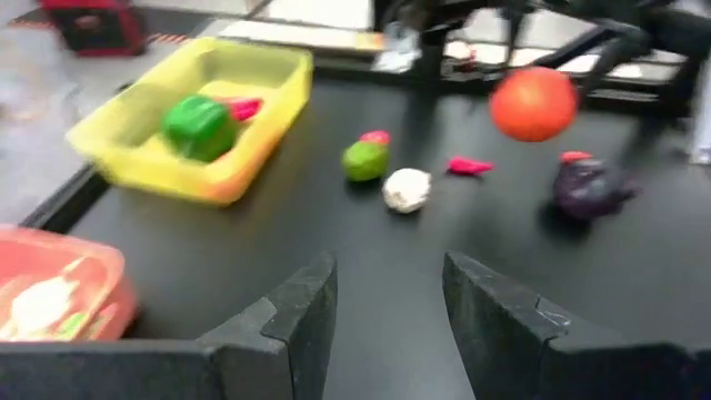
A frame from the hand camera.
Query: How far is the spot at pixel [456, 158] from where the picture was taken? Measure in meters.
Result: 0.43 m
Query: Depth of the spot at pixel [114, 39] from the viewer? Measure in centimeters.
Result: 230 cm
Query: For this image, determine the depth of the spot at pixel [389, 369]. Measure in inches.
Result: 11 in
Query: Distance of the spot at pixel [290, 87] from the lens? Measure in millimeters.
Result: 469 mm
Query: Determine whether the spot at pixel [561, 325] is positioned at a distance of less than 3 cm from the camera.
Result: no
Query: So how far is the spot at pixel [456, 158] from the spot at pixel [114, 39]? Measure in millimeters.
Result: 2711 mm
